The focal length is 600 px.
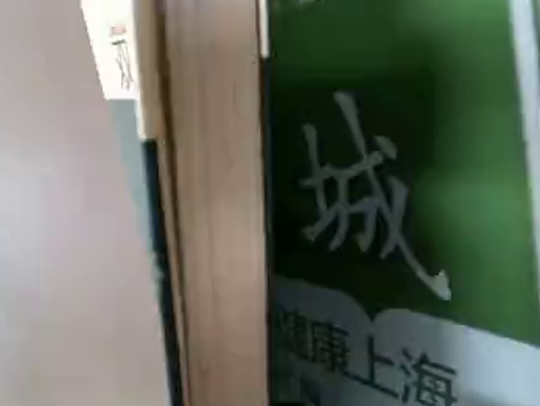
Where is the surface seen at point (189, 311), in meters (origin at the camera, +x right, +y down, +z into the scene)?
(-0.012, 0.016, 0.091)

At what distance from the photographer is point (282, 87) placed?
16.4cm

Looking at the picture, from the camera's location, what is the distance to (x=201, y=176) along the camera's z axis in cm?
8.7

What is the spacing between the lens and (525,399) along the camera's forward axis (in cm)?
12.4

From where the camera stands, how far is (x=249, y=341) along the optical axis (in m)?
0.092

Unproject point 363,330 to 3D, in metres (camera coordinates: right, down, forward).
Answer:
(0.026, 0.035, 0.163)

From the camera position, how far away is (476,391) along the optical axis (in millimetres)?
135

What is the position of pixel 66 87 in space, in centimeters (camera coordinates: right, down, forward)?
(-14.2, -8.0, 42.8)

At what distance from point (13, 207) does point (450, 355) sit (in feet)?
1.962

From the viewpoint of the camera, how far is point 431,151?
0.418ft

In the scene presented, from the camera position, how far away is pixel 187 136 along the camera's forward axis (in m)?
0.085

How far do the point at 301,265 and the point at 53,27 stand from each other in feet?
1.047

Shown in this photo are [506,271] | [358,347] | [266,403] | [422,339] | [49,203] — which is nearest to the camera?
[266,403]

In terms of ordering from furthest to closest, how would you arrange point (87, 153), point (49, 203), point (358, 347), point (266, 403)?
point (49, 203)
point (87, 153)
point (358, 347)
point (266, 403)

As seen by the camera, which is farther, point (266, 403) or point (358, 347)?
point (358, 347)

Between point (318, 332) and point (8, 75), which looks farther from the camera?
point (8, 75)

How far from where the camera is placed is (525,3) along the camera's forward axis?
0.347 ft

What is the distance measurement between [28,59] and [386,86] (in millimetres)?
417

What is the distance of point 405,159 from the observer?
0.440ft

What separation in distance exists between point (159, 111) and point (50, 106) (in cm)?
41.4

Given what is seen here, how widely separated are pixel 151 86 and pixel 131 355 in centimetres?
39.9

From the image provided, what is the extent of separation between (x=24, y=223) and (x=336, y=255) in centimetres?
53.5

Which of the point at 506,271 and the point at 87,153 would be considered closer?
the point at 506,271
